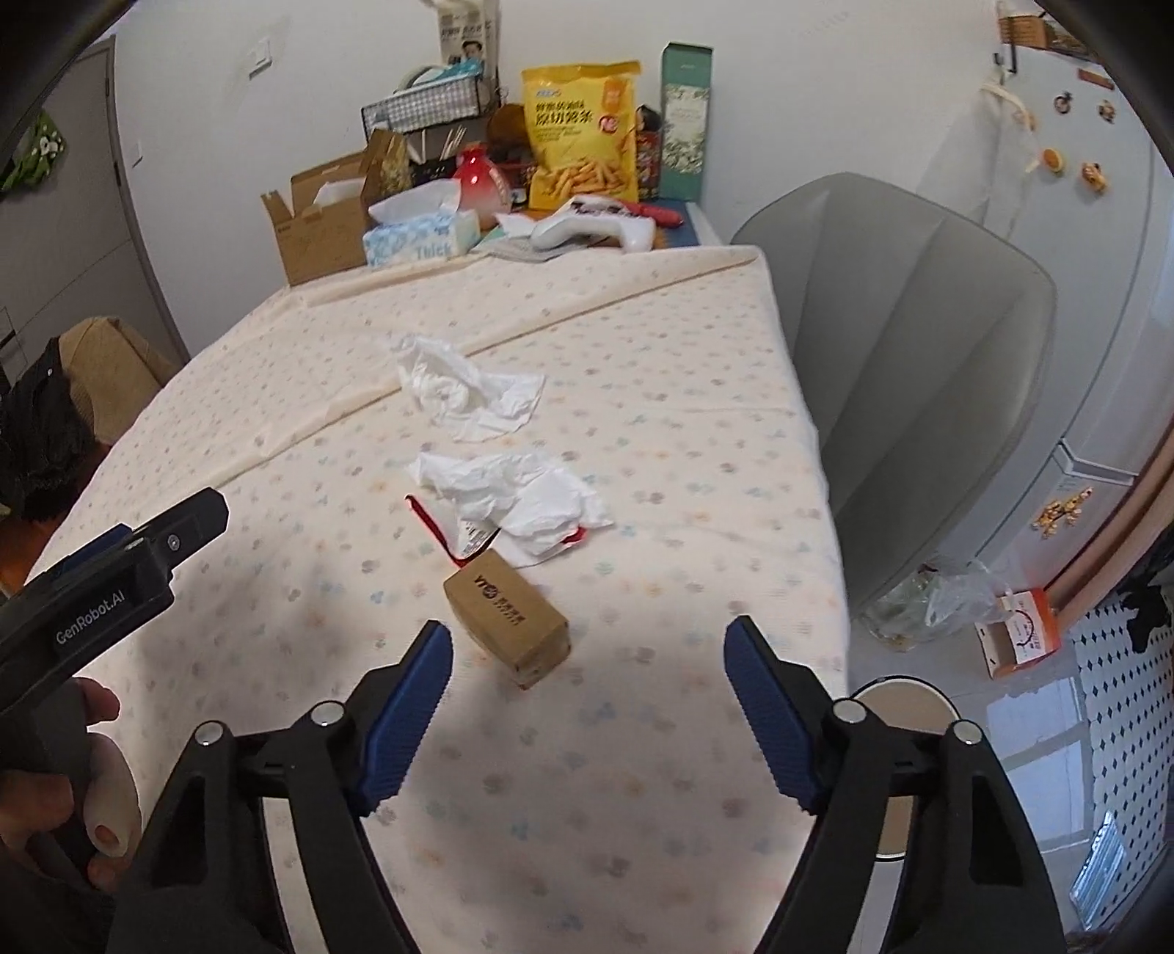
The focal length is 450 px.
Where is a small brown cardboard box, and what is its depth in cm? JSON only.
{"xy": [499, 607], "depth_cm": 16.2}
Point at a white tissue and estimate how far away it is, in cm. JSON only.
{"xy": [470, 402], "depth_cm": 27.0}
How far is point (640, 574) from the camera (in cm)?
20.7
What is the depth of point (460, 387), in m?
0.268
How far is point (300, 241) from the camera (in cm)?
49.1
